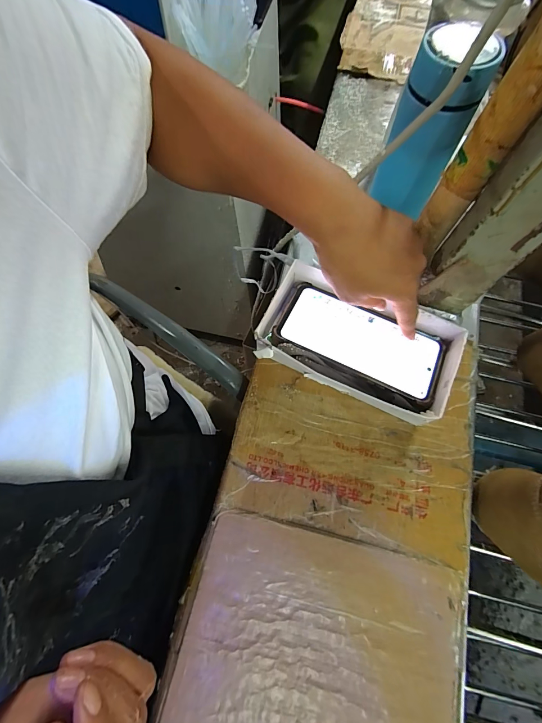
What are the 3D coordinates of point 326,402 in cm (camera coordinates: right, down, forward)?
(5.9, 4.3, 34.0)

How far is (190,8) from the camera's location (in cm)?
42.9

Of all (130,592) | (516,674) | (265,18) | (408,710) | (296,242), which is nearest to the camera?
(408,710)

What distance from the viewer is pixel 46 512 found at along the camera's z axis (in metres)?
0.182

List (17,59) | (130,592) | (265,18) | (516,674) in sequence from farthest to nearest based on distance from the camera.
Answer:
1. (516,674)
2. (265,18)
3. (130,592)
4. (17,59)

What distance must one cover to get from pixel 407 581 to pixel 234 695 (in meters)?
0.167

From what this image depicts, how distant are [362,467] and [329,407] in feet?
0.216

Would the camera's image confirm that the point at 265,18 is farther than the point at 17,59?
Yes

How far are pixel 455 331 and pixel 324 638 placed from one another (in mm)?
298

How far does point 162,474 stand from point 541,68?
15.74 inches

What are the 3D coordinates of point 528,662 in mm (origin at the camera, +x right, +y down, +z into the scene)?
(583, 681, 736)

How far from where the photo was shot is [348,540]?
0.295m

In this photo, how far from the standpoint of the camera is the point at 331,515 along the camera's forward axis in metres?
0.303

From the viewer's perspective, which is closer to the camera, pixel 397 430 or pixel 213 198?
pixel 397 430

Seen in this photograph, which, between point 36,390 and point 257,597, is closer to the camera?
point 36,390

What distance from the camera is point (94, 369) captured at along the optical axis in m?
0.213

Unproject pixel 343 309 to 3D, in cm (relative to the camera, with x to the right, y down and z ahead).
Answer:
(7.9, -5.6, 35.1)

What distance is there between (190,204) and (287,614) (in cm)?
64.8

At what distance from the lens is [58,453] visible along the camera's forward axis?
18.6 cm

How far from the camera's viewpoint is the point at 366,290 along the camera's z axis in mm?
264

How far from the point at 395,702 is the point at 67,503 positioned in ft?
0.957

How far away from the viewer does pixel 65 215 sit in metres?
0.174

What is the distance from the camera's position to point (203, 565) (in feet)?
0.945
